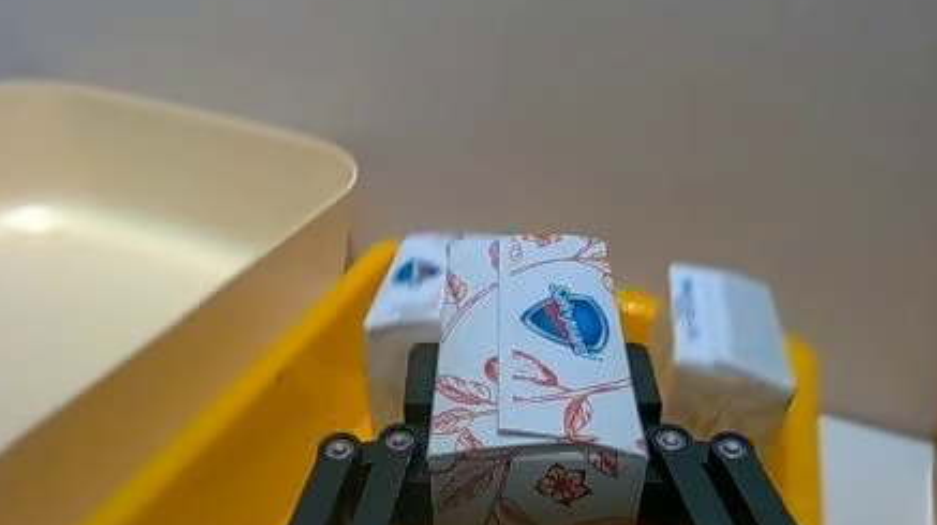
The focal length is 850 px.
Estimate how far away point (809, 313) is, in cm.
38.6
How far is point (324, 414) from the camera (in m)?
0.312
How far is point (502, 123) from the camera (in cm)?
40.1
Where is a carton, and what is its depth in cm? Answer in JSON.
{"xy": [539, 457], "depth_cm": 14.0}
